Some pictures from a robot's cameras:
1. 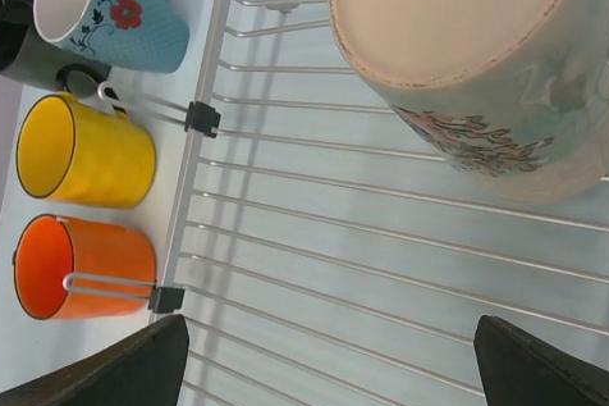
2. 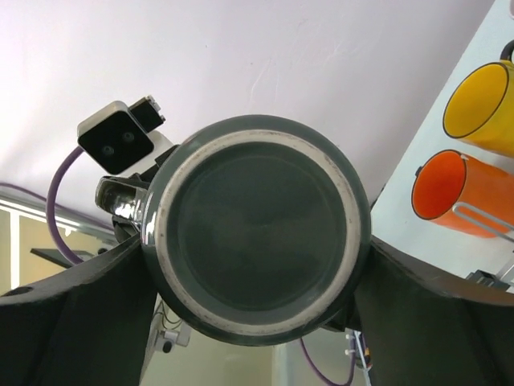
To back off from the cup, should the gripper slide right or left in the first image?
right

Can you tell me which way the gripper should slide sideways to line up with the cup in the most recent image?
right

